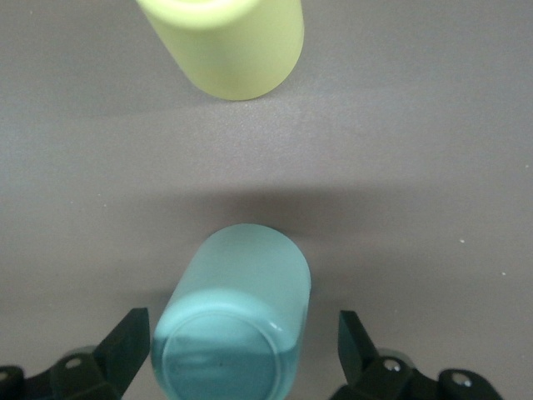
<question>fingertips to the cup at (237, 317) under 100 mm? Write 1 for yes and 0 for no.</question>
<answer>1</answer>
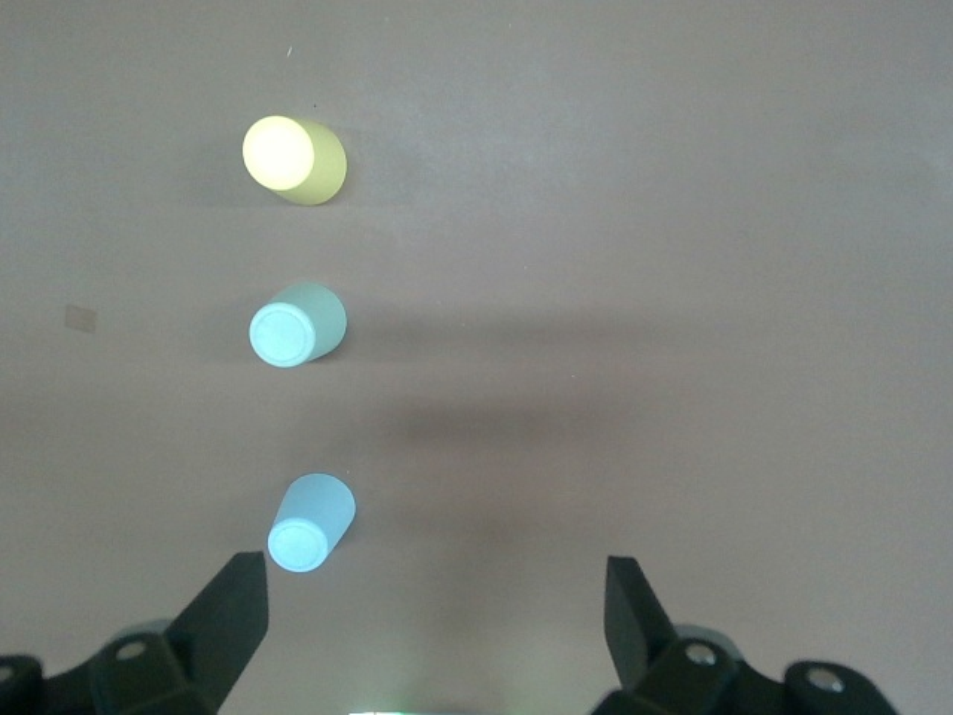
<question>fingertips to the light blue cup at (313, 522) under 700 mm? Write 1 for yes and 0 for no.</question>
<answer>1</answer>
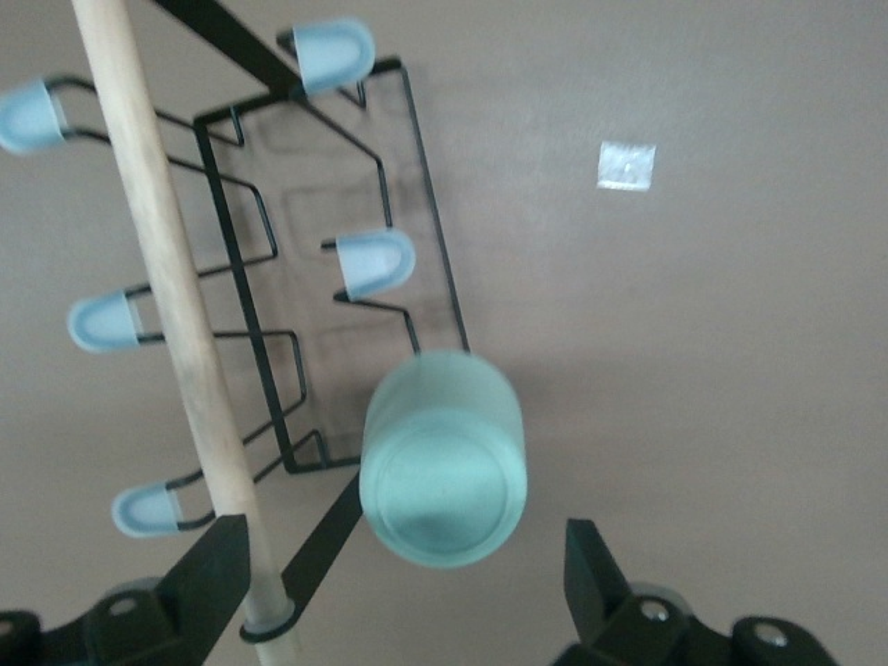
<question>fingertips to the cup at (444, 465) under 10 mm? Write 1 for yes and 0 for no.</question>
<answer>0</answer>
